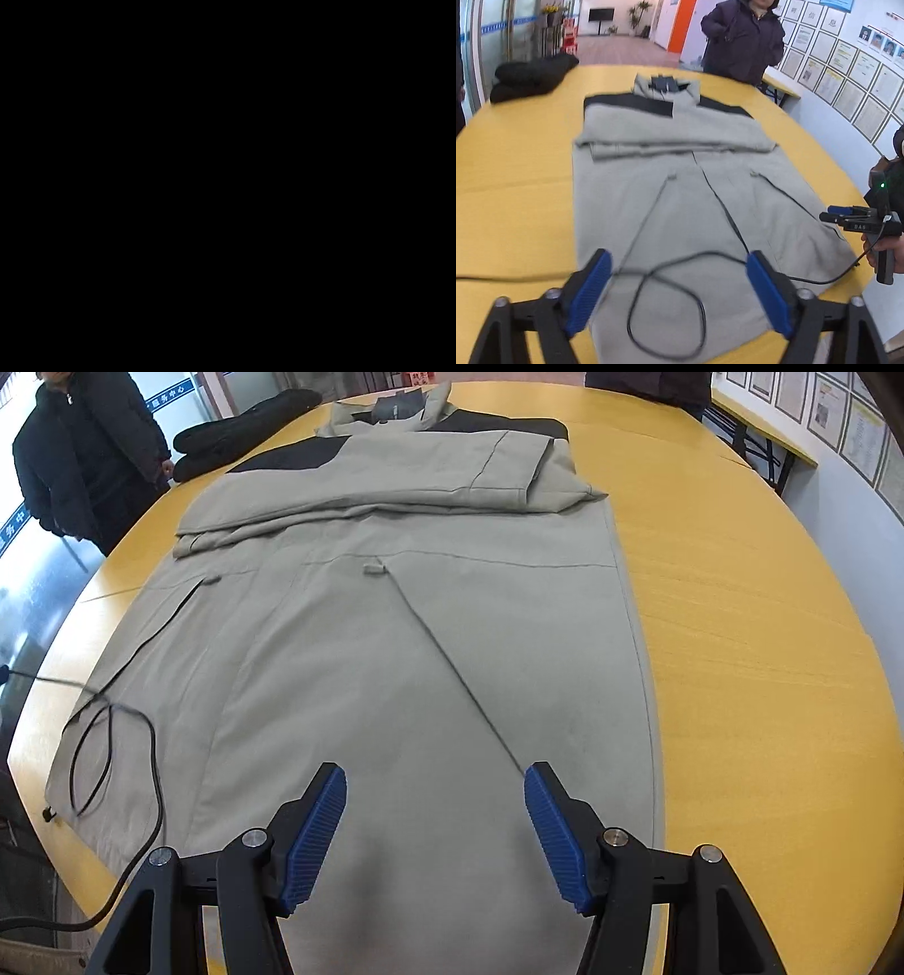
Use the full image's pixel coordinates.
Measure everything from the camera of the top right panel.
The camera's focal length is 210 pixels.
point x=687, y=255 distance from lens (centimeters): 27.9
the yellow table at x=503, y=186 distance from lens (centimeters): 27.8
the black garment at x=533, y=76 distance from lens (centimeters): 48.4
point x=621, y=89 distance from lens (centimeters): 65.2
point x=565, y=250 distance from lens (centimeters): 24.2
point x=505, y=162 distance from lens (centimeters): 31.6
